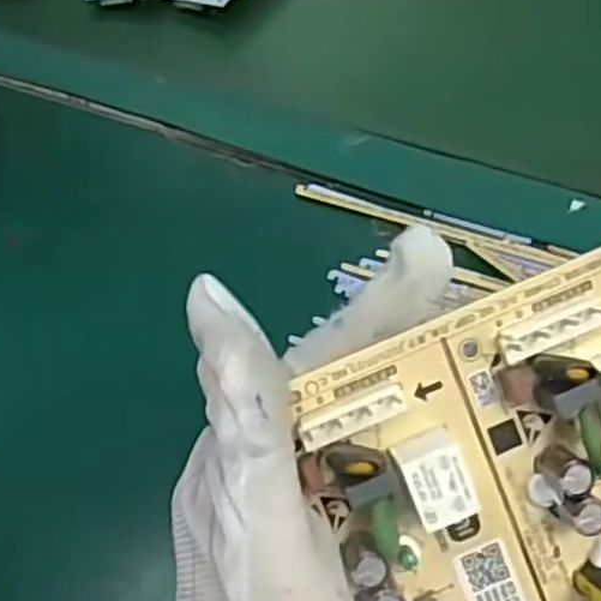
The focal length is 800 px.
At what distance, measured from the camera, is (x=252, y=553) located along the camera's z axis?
182 mm

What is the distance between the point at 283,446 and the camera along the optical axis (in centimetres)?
19.2

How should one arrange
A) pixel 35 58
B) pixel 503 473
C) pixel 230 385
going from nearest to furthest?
pixel 230 385
pixel 503 473
pixel 35 58

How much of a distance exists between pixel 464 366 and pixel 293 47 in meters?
0.378

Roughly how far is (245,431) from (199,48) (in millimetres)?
412

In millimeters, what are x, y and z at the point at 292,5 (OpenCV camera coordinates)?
(-6, -207, 562)

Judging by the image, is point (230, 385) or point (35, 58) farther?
point (35, 58)

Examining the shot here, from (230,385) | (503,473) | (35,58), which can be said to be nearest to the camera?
(230,385)

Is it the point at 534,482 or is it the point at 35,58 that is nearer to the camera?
the point at 534,482

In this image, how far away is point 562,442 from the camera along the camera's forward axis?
8.33 inches

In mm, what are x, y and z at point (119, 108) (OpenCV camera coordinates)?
(-116, -123, 518)

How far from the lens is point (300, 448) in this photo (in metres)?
0.204

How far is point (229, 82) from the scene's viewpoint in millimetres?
521

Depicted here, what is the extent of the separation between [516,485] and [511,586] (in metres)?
0.028

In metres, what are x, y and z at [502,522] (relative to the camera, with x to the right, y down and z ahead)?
(0.054, 0.060, 0.214)

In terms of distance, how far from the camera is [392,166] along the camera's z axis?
1.524 ft

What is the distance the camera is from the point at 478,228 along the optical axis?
1.435 ft

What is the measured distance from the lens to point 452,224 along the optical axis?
0.441 m

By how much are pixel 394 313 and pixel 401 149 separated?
28.4 cm

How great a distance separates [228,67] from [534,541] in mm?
397

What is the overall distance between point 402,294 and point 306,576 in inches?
2.85

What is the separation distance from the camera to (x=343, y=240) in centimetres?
44.5
